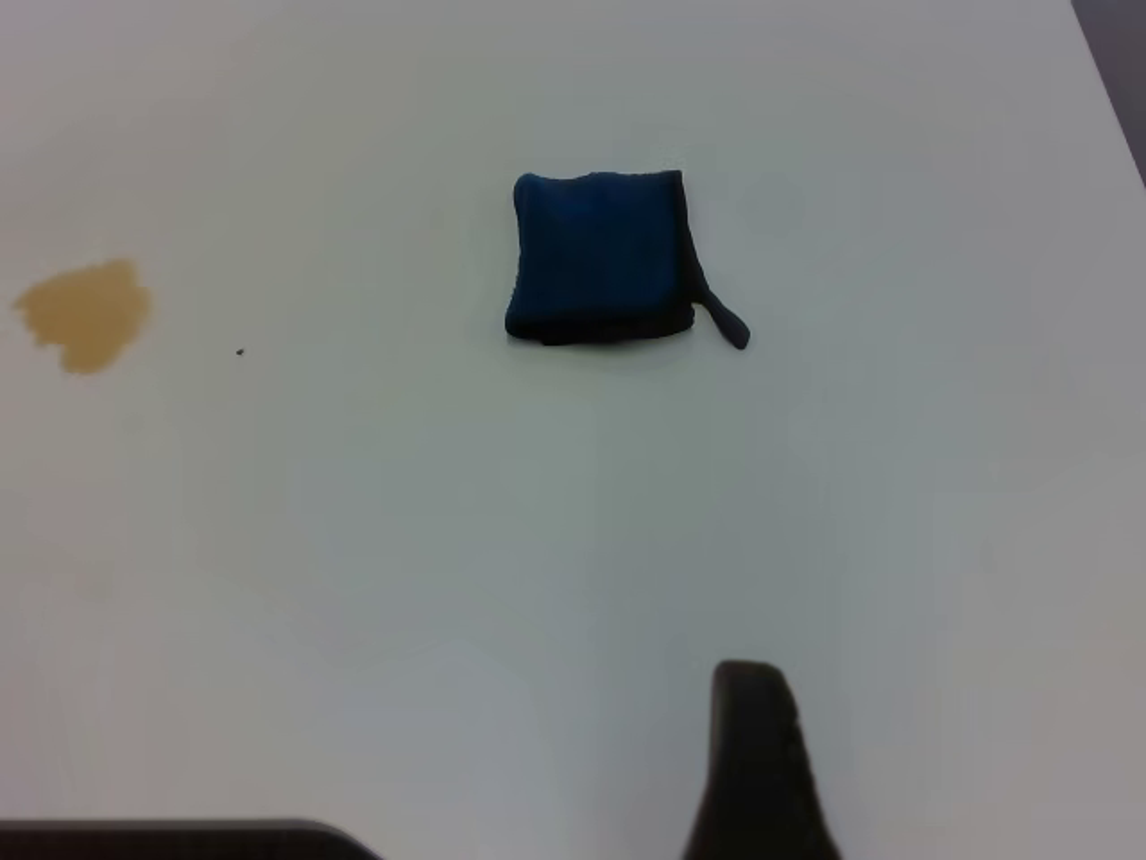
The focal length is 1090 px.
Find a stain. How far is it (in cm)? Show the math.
Position in the image: (81, 314)
Endpoints: (39, 343), (141, 285)
Apparent size = sqrt((141 - 39)^2 + (343 - 285)^2) = 117 px
Real size: about 6.2 cm
Depth = focal length * real size / apparent size = 1090 * 6.2 / 117 = 57.8 cm
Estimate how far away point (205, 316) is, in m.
0.599
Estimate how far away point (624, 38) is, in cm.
71.6
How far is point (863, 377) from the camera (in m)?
0.571
